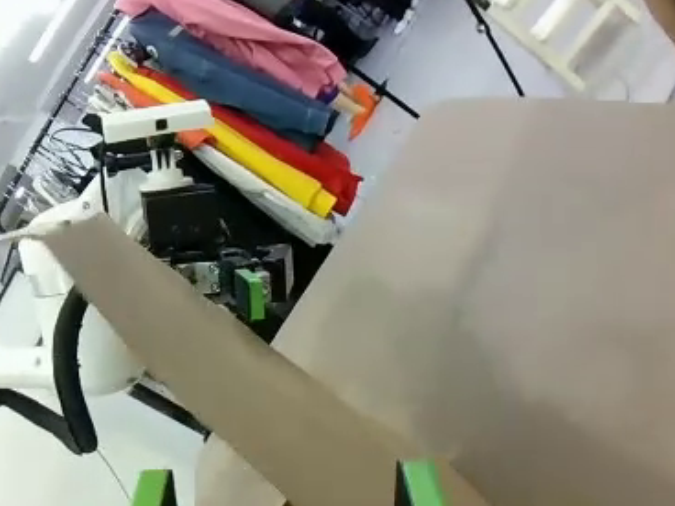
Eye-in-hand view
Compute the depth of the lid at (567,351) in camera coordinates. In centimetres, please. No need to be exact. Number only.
37

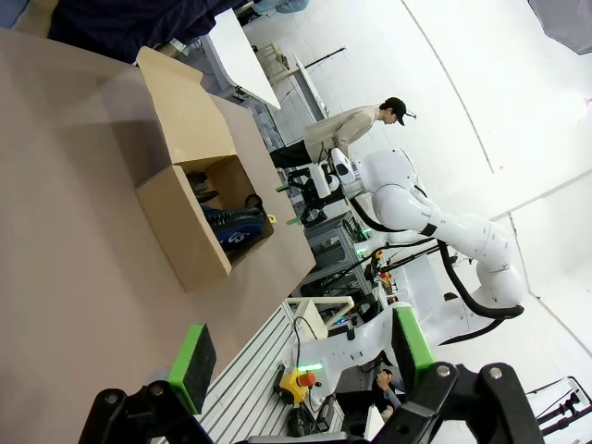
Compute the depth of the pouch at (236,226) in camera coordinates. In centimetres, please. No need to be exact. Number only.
55

